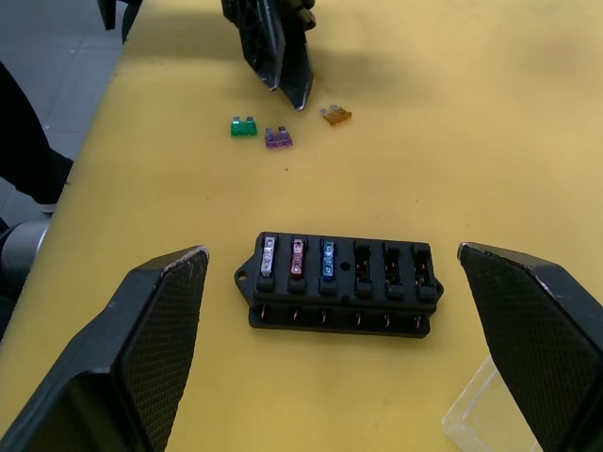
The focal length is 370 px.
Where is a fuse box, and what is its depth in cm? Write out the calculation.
Position in the image: (302, 282)
Endpoints: (335, 331), (342, 237)
Size in the image = sqrt((342 - 335)^2 + (331 - 237)^2) = 94 px
Physical size ≈ 4.8 cm
Distance = focal length * physical size / size in the image = 370 * 4.8 / 94 = 18.9 cm
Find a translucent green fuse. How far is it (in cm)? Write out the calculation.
Position in the image: (239, 129)
Endpoints: (231, 126), (256, 126)
Size in the image = 256 - 231 = 25 px
Physical size ≈ 1.8 cm
Distance = focal length * physical size / size in the image = 370 * 1.8 / 25 = 26.6 cm
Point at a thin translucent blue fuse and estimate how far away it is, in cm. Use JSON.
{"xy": [330, 247], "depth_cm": 19.2}
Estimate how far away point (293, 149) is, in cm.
26.5
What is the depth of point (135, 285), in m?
0.07
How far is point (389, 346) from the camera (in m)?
0.20
